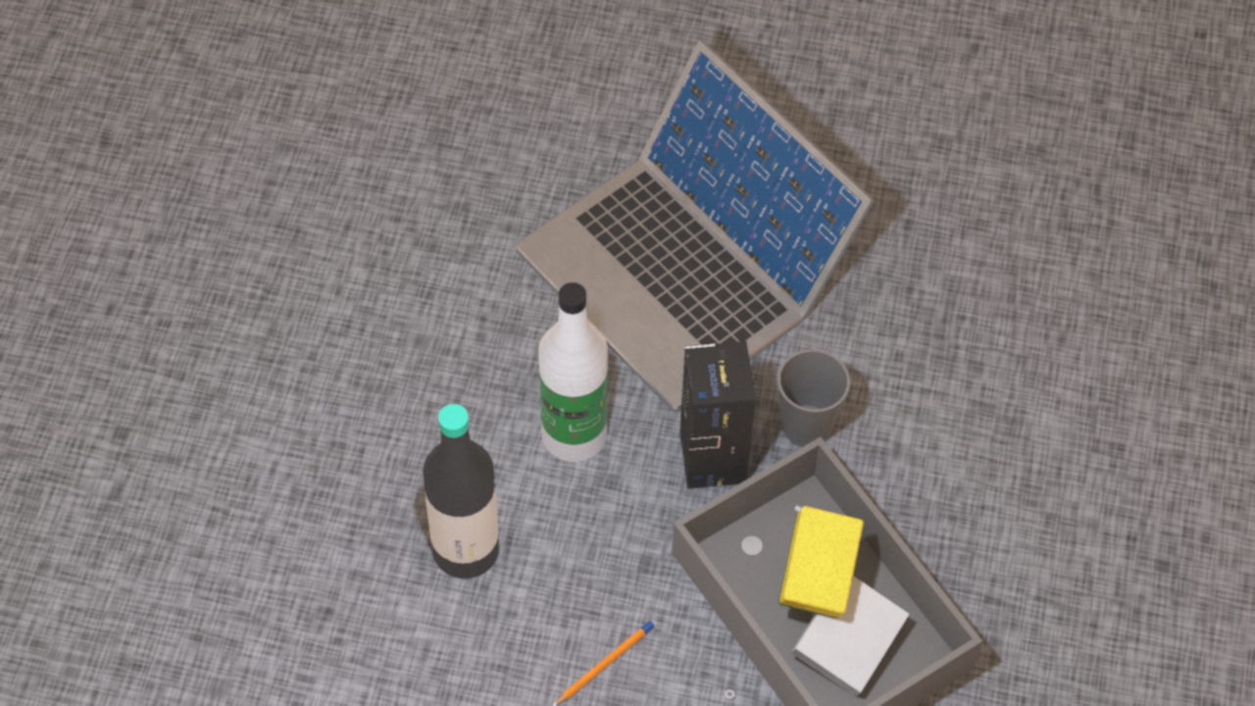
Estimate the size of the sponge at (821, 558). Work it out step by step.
Actual span ~ 11.0 cm
Endpoints: (811, 611), (831, 513)
Apparent span = sqrt((831 - 811)**2 + (611 - 513)**2) = 100 px
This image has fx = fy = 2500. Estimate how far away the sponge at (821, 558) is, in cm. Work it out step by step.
Distance = focal length * actual span / apparent span = 2500 * 11.0 / 100 = 275.0 cm
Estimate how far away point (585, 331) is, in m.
2.701
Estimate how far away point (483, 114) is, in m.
3.143
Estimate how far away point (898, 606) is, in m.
2.794
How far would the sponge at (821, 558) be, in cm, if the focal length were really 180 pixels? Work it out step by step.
Distance = focal length * actual span / apparent span = 180 * 11.0 / 100 = 19.8 cm
